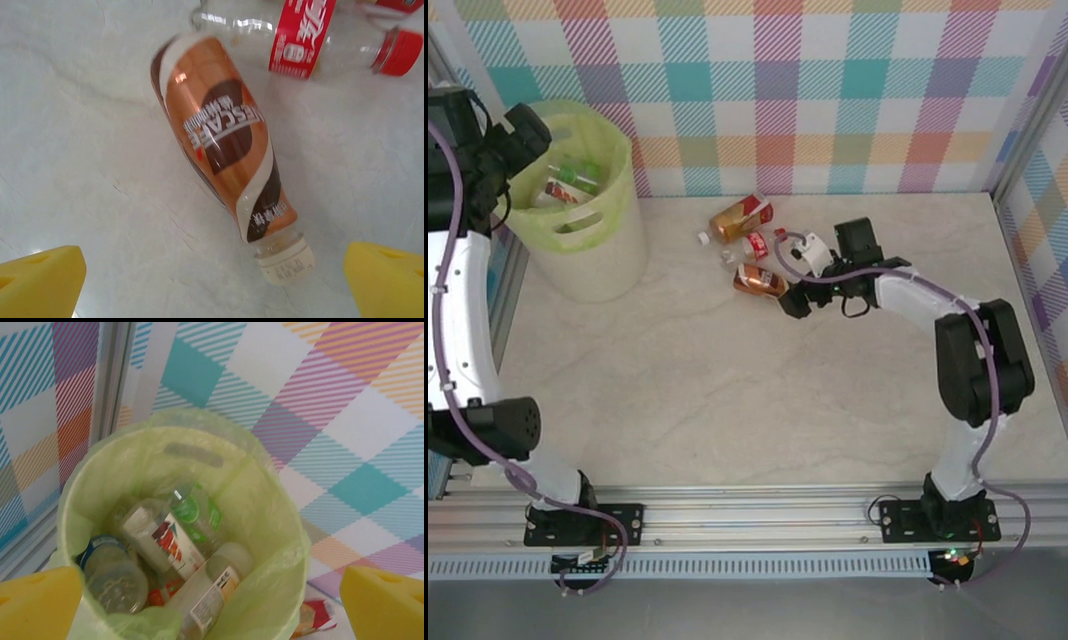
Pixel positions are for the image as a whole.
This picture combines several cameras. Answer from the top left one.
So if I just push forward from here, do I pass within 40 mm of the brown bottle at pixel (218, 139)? yes
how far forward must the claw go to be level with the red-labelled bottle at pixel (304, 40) 12.0 cm
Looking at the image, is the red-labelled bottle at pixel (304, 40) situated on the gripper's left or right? right
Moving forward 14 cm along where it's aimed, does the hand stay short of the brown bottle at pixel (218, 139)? no
